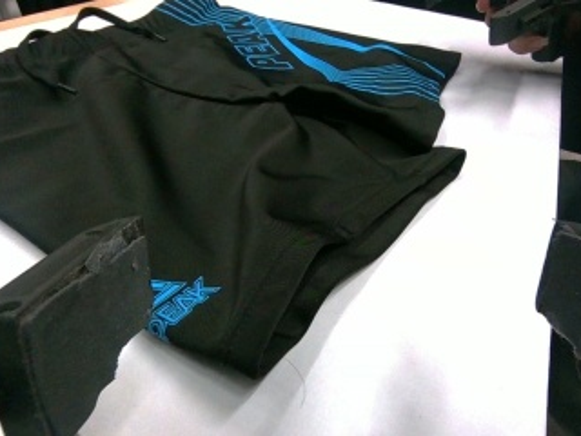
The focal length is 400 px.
For the spot at pixel (451,118) versus the small blue logo at (180,300), closer to the camera is the small blue logo at (180,300).
The difference in camera distance, the spot at pixel (173,375) minus the spot at pixel (560,277), is 6.3 cm.
How much farther the spot at pixel (485,64) is than the spot at pixel (242,113) from the camera: 13.8 cm.
The spot at pixel (77,326) is at a depth of 6.8 cm.
From the lens, the spot at pixel (29,144) is about 23.6 cm away.
